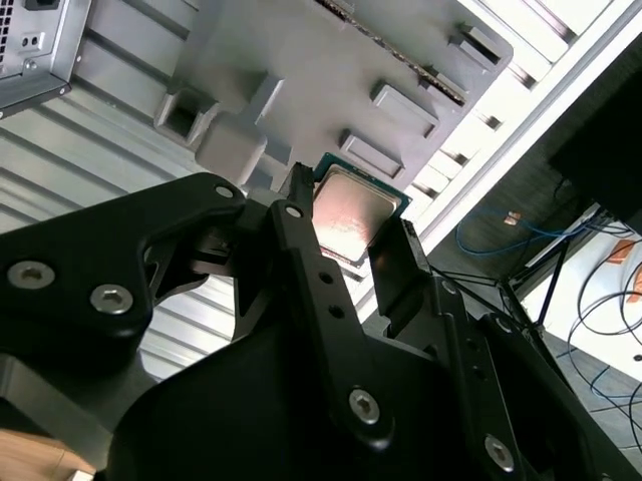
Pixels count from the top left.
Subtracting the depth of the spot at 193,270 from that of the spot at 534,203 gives 121.4 centimeters.
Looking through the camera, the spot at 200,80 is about 31.5 centimeters away.
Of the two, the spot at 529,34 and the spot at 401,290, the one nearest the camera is the spot at 401,290.
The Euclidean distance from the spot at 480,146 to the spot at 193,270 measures 31.2 centimeters.
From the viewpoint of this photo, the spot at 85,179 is 36.9 centimeters away.
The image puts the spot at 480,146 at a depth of 34.8 centimeters.
